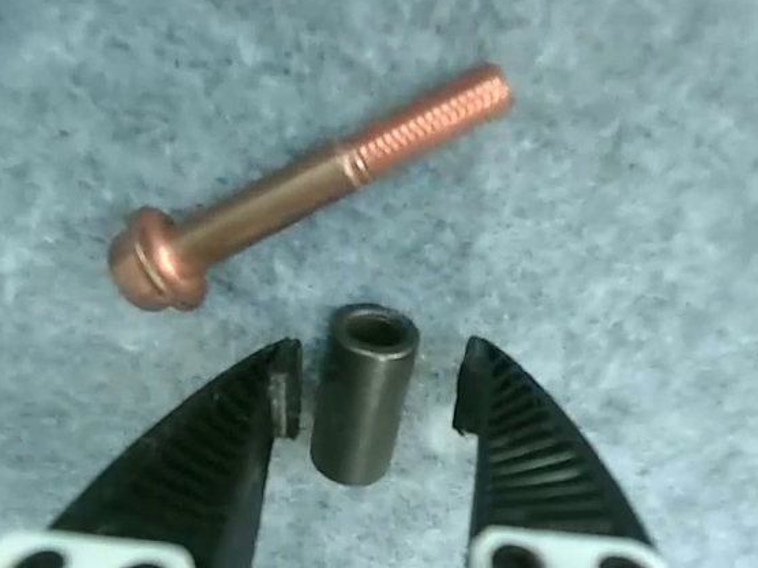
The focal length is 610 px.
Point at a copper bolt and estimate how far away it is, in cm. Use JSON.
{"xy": [296, 192], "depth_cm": 10.5}
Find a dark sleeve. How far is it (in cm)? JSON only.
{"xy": [366, 392], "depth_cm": 11.2}
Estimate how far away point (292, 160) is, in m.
0.111
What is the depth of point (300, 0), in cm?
9.9
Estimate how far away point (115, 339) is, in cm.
12.9
